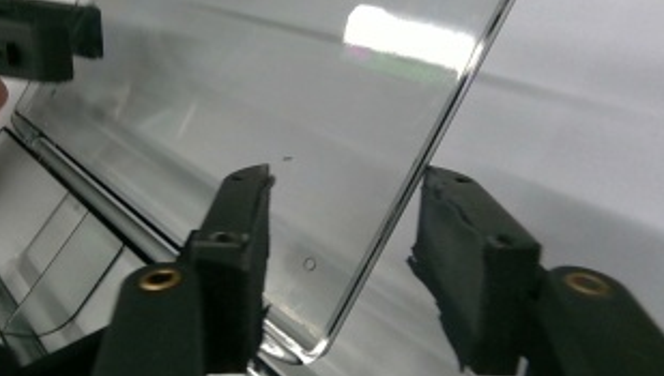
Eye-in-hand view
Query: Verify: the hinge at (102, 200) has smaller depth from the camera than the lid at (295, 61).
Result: yes
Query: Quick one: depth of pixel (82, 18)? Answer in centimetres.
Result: 20.1 cm
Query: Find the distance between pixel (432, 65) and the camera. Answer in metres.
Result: 0.174 m
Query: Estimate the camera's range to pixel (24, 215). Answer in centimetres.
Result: 23.7 cm
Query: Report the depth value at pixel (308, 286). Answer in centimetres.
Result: 15.5 cm
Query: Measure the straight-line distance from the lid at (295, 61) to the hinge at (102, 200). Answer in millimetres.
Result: 102 mm
